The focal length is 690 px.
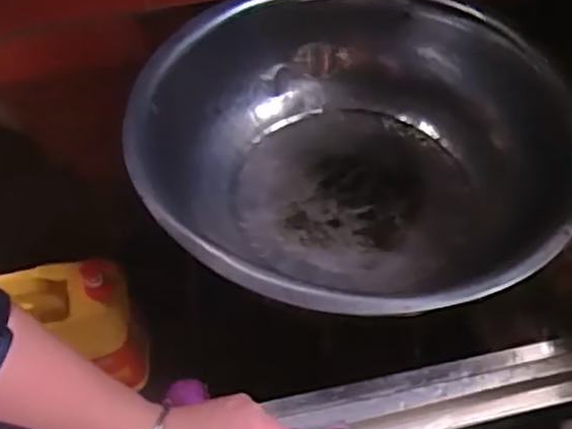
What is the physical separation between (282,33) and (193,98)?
0.430 ft

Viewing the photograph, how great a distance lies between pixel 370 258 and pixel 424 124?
182mm

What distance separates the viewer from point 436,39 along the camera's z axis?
2.413ft

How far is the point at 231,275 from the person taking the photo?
0.51 m

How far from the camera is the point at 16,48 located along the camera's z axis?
0.73 metres

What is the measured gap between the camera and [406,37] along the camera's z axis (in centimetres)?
74.2

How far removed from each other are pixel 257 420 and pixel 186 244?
5.78 inches

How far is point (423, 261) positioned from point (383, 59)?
0.789ft

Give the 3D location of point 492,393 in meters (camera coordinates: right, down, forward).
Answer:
(0.162, 0.140, 0.539)

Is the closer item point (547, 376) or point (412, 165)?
point (547, 376)

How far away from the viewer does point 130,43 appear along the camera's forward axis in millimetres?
727

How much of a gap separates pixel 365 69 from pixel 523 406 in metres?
0.40

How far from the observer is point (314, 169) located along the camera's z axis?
74.0cm

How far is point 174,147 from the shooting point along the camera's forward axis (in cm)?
66.3

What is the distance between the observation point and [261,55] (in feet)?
2.50

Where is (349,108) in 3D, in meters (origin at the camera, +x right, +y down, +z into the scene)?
(0.073, -0.121, 0.782)

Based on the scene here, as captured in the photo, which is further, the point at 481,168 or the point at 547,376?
the point at 481,168

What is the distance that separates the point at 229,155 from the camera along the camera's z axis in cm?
73.2

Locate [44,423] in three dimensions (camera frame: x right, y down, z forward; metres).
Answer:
(-0.148, 0.128, 0.422)

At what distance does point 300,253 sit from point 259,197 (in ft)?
0.28
